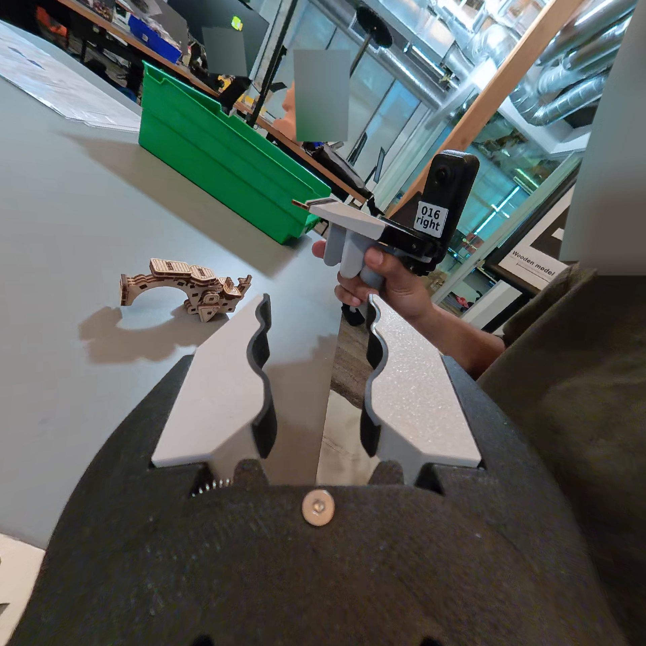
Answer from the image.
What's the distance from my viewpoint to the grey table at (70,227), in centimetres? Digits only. 21.0
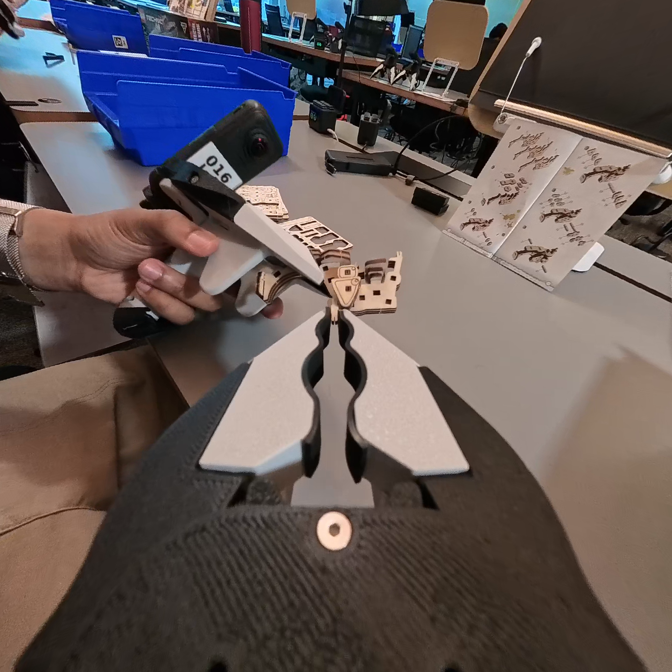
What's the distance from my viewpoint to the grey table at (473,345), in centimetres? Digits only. 28.0
